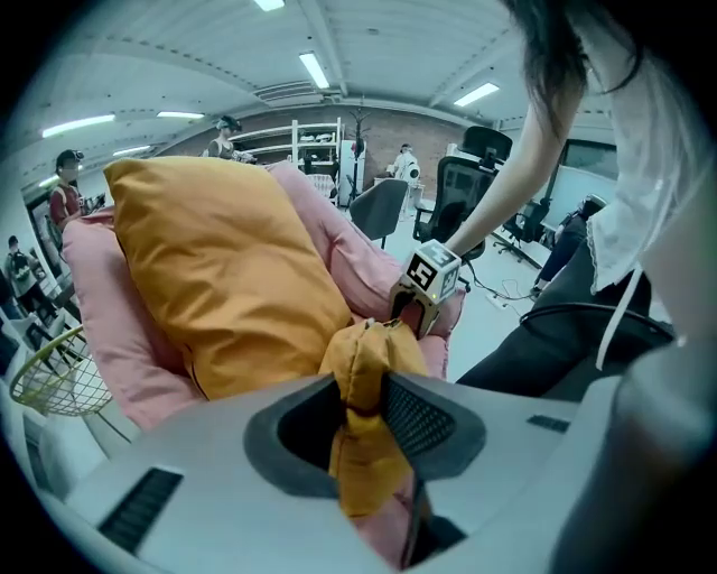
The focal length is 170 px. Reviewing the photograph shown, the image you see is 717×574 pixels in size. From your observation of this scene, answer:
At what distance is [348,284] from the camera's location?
48.5cm

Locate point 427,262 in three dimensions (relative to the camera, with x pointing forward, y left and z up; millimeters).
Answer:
(259, -110, 41)

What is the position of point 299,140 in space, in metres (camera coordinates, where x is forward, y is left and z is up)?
(2.922, 1.314, 3.287)

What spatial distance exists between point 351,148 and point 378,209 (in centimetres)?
333.0

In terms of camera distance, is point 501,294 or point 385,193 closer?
point 385,193

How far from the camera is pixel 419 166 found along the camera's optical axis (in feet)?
11.627

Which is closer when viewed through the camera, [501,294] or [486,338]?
[486,338]

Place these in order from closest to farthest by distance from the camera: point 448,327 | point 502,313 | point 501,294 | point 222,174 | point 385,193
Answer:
point 222,174 → point 448,327 → point 385,193 → point 502,313 → point 501,294

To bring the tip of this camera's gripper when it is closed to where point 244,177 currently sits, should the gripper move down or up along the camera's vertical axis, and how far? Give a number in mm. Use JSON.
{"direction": "up", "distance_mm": 259}

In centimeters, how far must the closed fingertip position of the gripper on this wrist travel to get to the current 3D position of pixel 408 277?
22.9

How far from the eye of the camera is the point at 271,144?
2.939 meters

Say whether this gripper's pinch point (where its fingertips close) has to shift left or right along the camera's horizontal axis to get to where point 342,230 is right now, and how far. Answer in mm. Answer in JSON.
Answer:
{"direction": "left", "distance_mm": 57}

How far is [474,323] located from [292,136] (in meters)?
4.604

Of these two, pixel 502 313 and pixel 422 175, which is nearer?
pixel 502 313

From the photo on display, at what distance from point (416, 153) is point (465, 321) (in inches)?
163.75

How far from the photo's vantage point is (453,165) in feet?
2.532

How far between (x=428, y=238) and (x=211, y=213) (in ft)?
4.099

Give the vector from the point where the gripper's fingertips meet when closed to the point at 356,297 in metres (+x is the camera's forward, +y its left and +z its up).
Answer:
(0.368, 0.014, 0.027)

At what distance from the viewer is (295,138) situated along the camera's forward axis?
2819 mm

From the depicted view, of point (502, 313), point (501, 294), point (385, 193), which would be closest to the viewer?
point (385, 193)

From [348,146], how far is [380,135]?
0.900 metres

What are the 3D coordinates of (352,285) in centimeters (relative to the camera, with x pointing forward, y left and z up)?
(48.1, 1.9, 0.9)

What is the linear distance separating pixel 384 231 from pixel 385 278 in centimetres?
79.3

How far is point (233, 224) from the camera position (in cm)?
20.9

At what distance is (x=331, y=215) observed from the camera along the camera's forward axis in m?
0.474

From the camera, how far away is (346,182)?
3.449 metres

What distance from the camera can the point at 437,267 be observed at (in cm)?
24.8
